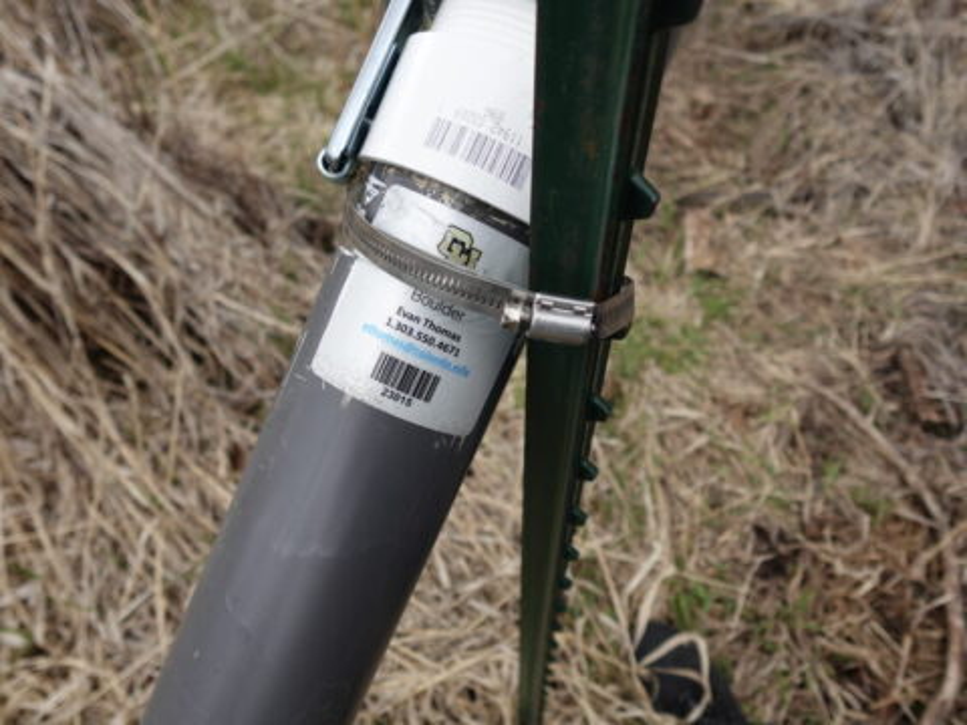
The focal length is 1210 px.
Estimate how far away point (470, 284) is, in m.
0.400
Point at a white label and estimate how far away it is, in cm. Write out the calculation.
Pixel: (420, 325)
Edges: (395, 415), (450, 210)
Size in pixels = √((450 − 395)² + (415 − 210)²) = 212 px
Real size ≈ 7.4 cm
Distance from the camera = focal length × real size ÷ size in pixels = 1210 × 7.4 ÷ 212 = 42.2 cm
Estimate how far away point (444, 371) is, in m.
0.424
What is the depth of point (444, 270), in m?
0.399
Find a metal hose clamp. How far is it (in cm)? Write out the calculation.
Pixel: (492, 293)
Edges: (343, 236), (623, 331)
Size in pixels = √((623 − 343)² + (331 − 236)²) = 296 px
Real size ≈ 9.8 cm
Distance from the camera = focal length × real size ÷ size in pixels = 1210 × 9.8 ÷ 296 = 40.1 cm
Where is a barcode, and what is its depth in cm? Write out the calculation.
Pixel: (480, 152)
Edges: (430, 129), (528, 174)
Size in pixels = √((528 − 430)² + (174 − 129)²) = 108 px
Real size ≈ 3.6 cm
Distance from the camera = focal length × real size ÷ size in pixels = 1210 × 3.6 ÷ 108 = 40.3 cm
